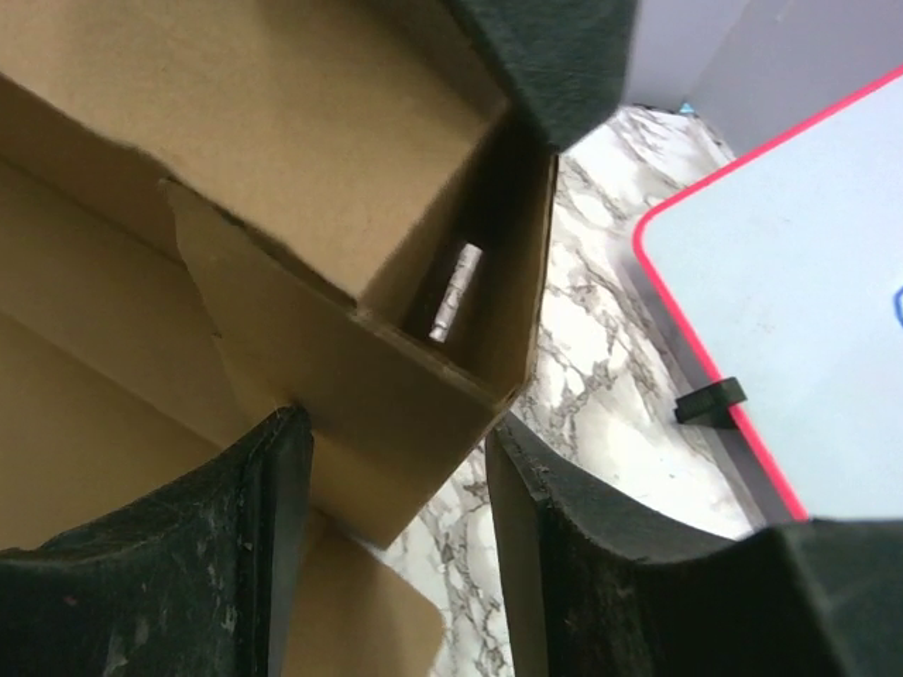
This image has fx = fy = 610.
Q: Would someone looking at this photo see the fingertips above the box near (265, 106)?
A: No.
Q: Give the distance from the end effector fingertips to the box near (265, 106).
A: The box near (265, 106) sits 3.2 inches from the gripper's fingertips.
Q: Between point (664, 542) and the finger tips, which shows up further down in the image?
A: Point (664, 542) is further down in the image.
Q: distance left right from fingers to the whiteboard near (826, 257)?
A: The side offset from the fingertips to the whiteboard works out to 8.5 inches right.
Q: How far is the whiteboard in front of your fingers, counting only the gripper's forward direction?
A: Only counting the approach direction, the whiteboard is forward of the fingertip plane by 6.0 inches.
